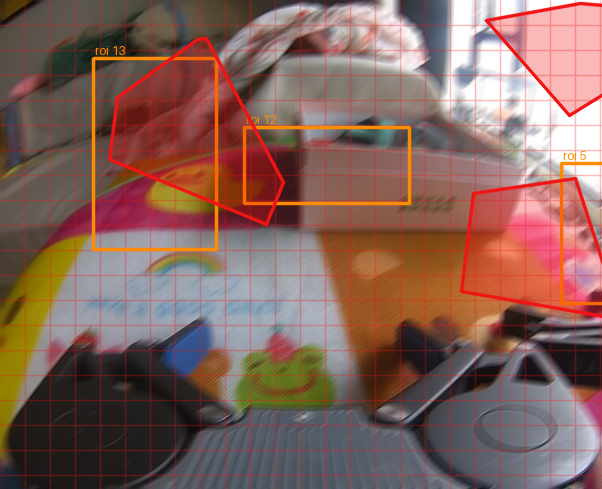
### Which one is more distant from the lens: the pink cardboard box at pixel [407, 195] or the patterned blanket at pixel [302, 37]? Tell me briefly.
Looks like the patterned blanket.

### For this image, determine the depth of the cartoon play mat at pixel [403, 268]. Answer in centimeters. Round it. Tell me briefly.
It's about 20 centimeters away.

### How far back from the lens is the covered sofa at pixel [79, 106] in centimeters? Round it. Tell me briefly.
82 centimeters.

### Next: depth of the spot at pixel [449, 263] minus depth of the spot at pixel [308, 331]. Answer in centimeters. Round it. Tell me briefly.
Roughly 5 centimeters farther from the camera.

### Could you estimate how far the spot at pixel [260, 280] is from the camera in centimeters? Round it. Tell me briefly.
It's 19 centimeters away.

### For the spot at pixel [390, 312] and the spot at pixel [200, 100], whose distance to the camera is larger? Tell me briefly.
The spot at pixel [200, 100] sits farther back.

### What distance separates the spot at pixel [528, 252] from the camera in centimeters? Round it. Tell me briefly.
The depth is 22 centimeters.

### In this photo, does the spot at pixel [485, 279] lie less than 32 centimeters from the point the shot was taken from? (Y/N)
Y

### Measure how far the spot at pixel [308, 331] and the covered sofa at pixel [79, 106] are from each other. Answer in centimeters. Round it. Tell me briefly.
My estimate is 120 centimeters.

